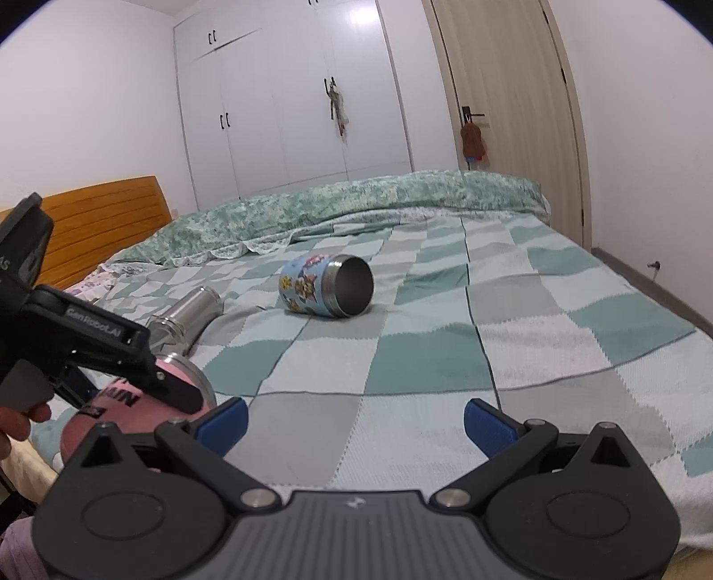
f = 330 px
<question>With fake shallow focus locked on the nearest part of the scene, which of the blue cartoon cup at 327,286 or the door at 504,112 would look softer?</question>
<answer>the door</answer>
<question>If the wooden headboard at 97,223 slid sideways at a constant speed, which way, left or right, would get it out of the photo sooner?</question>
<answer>left</answer>
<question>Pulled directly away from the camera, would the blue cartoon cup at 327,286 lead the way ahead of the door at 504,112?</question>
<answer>no</answer>
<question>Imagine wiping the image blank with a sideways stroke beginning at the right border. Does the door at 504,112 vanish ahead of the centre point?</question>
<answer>yes</answer>
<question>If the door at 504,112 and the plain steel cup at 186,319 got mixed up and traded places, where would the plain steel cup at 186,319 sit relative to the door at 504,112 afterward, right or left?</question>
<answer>right</answer>
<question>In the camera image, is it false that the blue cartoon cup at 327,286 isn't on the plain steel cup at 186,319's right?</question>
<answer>yes</answer>
